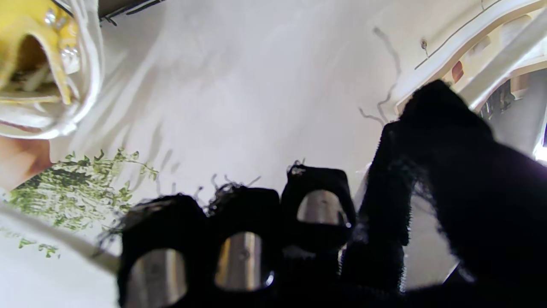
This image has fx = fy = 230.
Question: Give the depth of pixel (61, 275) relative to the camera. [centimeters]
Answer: 30.4 cm.

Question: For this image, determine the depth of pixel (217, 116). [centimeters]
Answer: 37.2 cm.

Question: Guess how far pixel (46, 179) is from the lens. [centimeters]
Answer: 29.5 cm.

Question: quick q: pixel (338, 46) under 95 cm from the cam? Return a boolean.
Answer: True

